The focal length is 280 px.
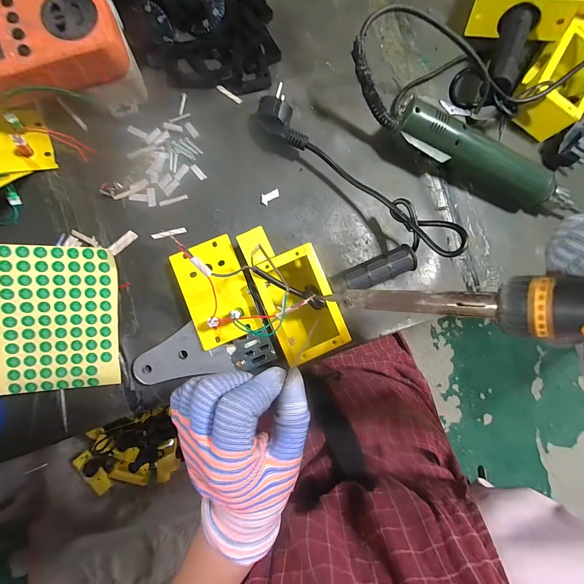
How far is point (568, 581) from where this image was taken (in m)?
0.17

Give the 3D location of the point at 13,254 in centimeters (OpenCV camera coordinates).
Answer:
(-23.8, -3.2, 24.1)

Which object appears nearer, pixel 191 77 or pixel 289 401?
pixel 289 401

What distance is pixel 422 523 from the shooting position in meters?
0.20

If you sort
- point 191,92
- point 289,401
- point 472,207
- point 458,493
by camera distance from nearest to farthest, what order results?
point 289,401, point 458,493, point 191,92, point 472,207

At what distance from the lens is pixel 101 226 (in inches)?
11.14

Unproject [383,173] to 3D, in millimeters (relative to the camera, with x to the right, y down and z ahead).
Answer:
(105, -135, 323)

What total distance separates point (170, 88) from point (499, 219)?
0.40 m

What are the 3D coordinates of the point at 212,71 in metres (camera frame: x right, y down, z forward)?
(-0.084, -0.232, 0.299)

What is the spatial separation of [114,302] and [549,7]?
538mm

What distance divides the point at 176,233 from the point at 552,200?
0.41m

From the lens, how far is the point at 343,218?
31.3cm

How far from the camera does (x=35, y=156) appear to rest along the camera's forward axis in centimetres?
27.8

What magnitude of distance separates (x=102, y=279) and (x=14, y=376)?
113 millimetres

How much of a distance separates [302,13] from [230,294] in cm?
33.0

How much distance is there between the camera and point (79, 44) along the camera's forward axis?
0.741 feet

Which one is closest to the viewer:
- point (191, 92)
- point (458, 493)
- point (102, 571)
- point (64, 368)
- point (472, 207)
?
point (458, 493)

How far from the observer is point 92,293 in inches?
10.36

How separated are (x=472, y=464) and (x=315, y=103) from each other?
1.39 meters

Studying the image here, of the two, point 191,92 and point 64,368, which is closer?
point 64,368

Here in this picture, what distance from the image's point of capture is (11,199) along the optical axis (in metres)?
0.27

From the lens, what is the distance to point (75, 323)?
0.855ft

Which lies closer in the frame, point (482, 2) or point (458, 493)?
point (458, 493)
